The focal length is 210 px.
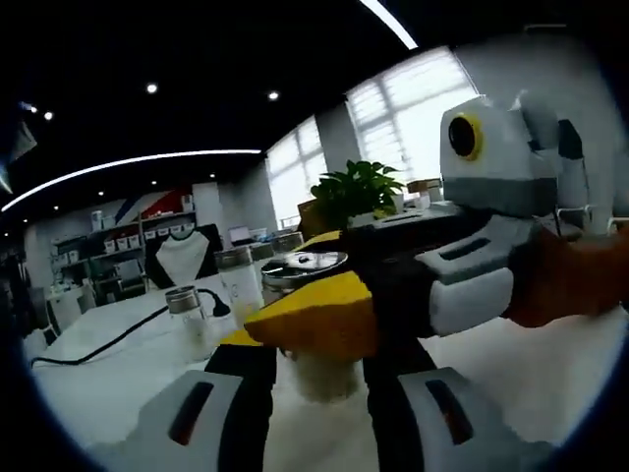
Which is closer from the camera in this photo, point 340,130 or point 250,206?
point 340,130

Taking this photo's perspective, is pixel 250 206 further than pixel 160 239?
Yes

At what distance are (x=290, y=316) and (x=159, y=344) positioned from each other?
32.9 cm

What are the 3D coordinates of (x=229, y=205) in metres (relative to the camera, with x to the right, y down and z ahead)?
(-2.389, -0.775, 4.993)

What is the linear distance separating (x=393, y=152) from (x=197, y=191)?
4474mm

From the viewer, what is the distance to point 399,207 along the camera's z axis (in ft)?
4.272

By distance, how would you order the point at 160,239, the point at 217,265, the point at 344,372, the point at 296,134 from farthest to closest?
1. the point at 296,134
2. the point at 160,239
3. the point at 217,265
4. the point at 344,372

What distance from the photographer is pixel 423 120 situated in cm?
188.6

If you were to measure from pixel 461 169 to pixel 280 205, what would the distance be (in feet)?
13.714

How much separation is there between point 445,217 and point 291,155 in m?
3.871

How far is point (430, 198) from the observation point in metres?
0.898

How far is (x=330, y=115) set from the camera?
9.018 ft

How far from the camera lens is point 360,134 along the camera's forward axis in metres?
2.532

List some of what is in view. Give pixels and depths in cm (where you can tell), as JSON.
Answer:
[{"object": "glass seasoning bottle", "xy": [319, 376]}, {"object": "potted plant", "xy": [362, 191], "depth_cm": 79.7}, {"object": "steel lid", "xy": [298, 265], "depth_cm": 9.2}, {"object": "black cable", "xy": [110, 342]}]

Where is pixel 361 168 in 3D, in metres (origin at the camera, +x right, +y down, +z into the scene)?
(0.165, -0.271, 0.807)

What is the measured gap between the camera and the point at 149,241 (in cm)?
81.9

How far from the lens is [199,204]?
4.361m

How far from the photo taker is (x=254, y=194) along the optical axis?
188.42 inches
